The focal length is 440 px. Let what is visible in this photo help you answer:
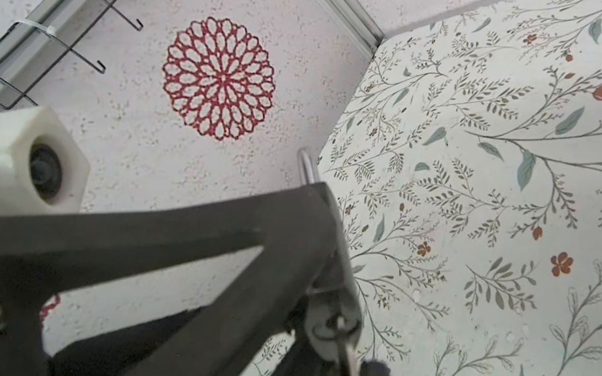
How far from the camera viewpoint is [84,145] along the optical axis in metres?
0.577

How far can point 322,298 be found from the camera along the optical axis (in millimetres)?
101

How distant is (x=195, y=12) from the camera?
63.2 cm

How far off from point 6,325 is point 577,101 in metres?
0.412

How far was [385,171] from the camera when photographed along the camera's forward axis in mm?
518

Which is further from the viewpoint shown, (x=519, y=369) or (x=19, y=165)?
(x=519, y=369)

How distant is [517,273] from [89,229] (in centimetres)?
31.2

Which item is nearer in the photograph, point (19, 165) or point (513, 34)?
point (19, 165)

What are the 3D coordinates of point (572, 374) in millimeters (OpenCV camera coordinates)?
(167, 106, 263)

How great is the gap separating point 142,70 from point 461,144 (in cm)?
42.3

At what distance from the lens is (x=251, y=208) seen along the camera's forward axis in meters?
0.101

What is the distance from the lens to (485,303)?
1.088 ft

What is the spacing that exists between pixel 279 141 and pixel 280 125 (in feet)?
0.078

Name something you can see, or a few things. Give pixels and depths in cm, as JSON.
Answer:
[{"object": "key", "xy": [335, 299], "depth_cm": 10.1}]

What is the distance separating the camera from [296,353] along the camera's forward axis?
4.59 inches

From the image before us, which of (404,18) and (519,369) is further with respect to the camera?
(404,18)

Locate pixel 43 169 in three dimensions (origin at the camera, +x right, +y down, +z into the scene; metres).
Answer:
(-0.083, -0.007, 0.155)

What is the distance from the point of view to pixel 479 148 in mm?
417
